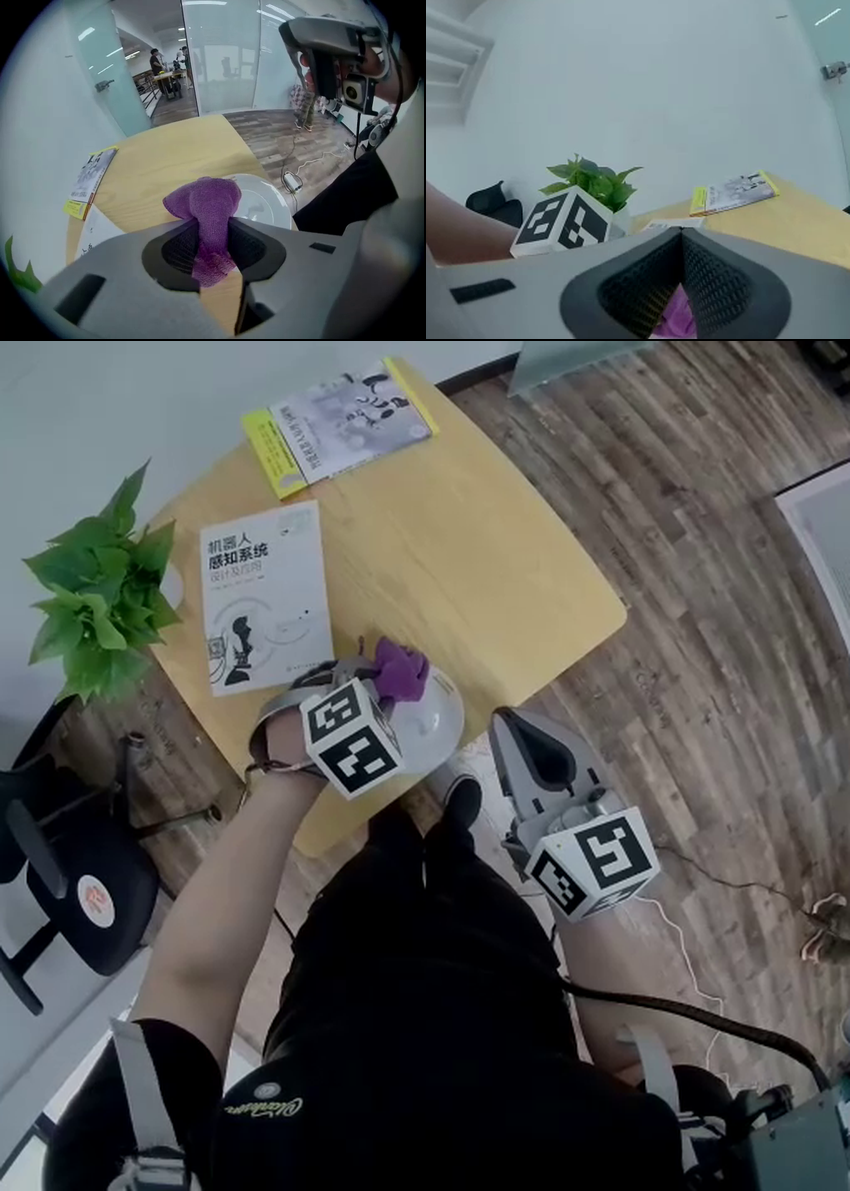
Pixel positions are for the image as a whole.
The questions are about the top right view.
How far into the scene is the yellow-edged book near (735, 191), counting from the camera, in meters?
It's 0.548 m away.
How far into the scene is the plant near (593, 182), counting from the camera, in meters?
It's 0.520 m away.
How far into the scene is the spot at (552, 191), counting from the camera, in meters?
It's 0.497 m away.
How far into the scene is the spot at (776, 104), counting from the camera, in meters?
It's 0.792 m away.
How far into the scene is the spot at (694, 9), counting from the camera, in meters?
It's 0.778 m away.
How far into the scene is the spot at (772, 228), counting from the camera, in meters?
It's 0.336 m away.
